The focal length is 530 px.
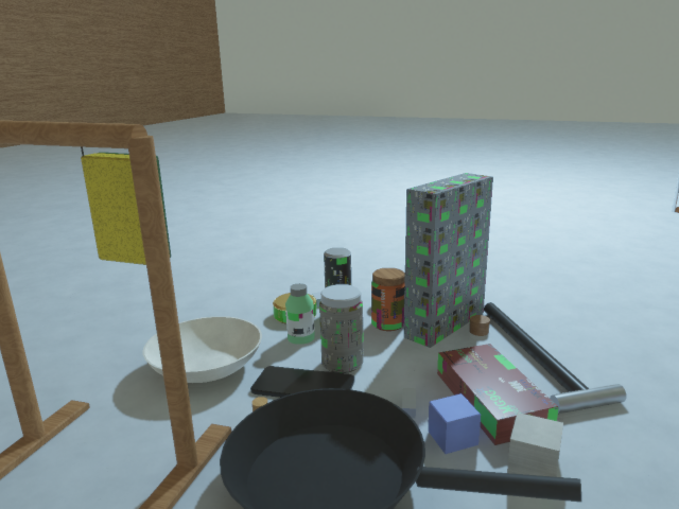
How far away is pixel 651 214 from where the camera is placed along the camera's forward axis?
1.719 m

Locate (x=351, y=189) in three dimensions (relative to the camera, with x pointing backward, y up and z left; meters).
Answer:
(-2.162, 0.264, -0.052)

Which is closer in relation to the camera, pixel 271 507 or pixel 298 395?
pixel 271 507

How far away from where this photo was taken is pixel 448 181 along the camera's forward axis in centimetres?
92.8

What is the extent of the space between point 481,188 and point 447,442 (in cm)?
46.6

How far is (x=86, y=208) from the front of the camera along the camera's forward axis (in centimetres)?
194.0

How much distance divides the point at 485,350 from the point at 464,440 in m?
0.197

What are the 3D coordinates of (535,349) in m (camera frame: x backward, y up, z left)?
(-0.873, -0.159, -0.328)

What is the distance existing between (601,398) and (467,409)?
0.218 meters

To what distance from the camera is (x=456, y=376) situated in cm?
78.2

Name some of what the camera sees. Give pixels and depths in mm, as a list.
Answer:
- phone (297, 381): 837 mm
- hammer (557, 371): 810 mm
- box (493, 389): 738 mm

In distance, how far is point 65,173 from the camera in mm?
2579

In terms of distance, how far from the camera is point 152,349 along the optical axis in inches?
35.05

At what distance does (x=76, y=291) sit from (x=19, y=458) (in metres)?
0.589

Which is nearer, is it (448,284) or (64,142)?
(64,142)

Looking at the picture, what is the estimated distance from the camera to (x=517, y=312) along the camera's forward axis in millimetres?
1058

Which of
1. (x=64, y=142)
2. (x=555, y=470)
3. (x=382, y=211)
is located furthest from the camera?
(x=382, y=211)

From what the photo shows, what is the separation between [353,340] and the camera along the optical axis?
2.784 ft
